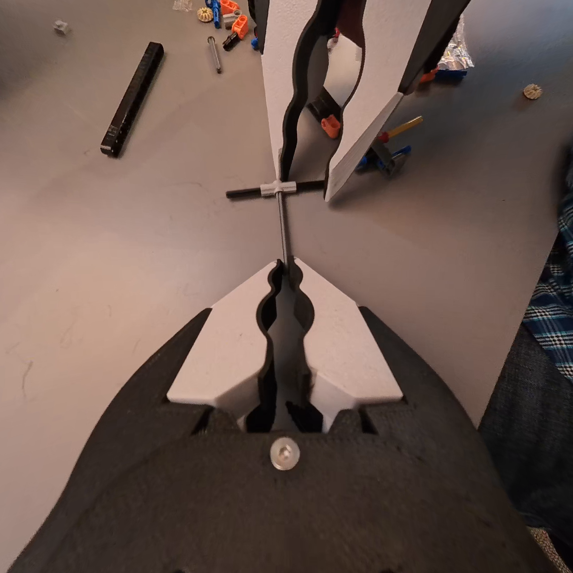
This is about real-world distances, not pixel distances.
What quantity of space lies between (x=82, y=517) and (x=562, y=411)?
24.5cm

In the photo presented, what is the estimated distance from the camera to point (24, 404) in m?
0.132

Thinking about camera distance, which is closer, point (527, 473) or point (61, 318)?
point (61, 318)

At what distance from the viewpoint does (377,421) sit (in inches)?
2.30

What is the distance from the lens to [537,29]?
0.694 feet

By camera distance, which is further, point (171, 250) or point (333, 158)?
point (171, 250)

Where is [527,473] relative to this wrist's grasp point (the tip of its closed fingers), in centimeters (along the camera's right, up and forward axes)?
(16.5, -14.4, 1.3)

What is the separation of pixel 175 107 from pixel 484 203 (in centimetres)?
23.7

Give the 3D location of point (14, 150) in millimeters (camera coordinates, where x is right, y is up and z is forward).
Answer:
(-190, 95, 168)

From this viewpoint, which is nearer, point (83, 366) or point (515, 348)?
point (83, 366)

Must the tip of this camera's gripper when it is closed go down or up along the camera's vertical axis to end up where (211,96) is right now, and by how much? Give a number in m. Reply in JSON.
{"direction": "up", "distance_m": 0.131}

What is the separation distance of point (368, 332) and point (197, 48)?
257 mm

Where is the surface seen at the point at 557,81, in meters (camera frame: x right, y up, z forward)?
(0.223, 0.169, 0.199)

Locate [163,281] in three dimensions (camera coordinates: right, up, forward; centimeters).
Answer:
(-7.7, 0.3, 15.1)

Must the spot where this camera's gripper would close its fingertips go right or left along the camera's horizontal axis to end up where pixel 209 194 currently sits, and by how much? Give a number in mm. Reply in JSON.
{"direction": "left", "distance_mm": 53}

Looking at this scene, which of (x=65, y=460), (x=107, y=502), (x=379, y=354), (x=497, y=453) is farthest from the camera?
(x=497, y=453)

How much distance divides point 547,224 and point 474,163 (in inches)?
2.59

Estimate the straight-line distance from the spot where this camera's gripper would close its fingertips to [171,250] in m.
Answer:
0.075

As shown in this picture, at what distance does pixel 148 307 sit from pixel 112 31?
0.232 metres

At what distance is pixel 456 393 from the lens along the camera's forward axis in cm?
14.1

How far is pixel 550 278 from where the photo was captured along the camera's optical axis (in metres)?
0.179

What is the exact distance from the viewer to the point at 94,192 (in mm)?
163

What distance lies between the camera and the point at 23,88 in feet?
0.590

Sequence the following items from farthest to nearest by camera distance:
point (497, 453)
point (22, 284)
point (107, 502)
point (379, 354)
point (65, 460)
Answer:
point (497, 453) > point (22, 284) > point (65, 460) > point (379, 354) > point (107, 502)

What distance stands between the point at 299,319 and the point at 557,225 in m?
0.201

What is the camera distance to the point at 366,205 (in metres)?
0.168

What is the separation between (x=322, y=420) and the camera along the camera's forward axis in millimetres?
134
